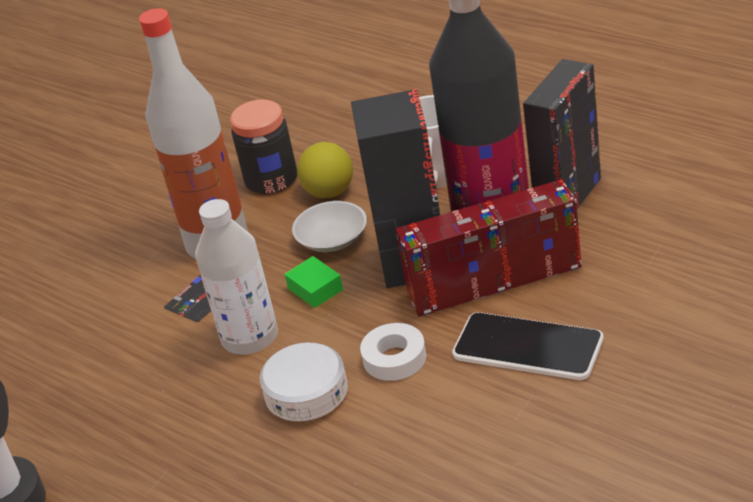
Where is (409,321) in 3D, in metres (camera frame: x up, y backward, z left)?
(-0.075, -1.501, -0.035)

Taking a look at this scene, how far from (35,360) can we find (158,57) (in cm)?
35.6

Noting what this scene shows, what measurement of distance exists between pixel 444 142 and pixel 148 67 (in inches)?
26.28

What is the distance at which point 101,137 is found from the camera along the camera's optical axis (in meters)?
1.881

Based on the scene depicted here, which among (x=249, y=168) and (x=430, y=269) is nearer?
(x=430, y=269)

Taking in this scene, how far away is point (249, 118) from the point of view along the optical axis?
5.497 ft

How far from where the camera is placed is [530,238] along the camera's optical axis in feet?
4.866

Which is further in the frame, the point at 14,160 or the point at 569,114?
the point at 14,160

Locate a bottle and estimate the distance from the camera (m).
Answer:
[234, 281], 1.440 m

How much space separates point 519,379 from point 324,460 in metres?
0.211

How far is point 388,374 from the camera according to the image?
1431 mm

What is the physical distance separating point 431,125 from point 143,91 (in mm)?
468

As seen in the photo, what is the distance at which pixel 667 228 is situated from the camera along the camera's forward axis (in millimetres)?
1557

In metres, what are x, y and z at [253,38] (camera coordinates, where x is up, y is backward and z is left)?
(0.303, -2.026, 0.175)

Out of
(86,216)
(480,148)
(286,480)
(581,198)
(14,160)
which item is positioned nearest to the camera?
(286,480)

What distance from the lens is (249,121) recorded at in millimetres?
1669

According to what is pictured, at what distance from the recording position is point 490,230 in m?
1.463

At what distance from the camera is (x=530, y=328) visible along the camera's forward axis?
1.453 meters
